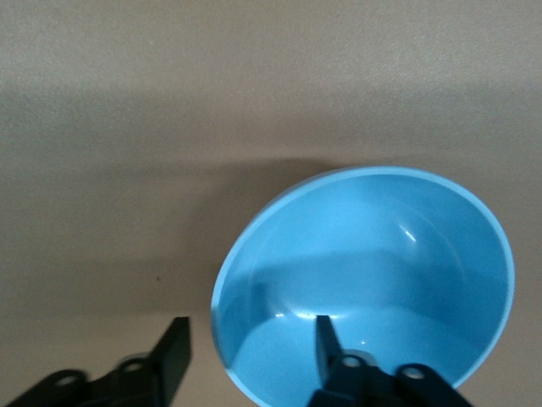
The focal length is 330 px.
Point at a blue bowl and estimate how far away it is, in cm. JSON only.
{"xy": [381, 254], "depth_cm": 18.9}
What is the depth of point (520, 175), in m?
0.187
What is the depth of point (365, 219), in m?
0.181
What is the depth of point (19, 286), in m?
0.188
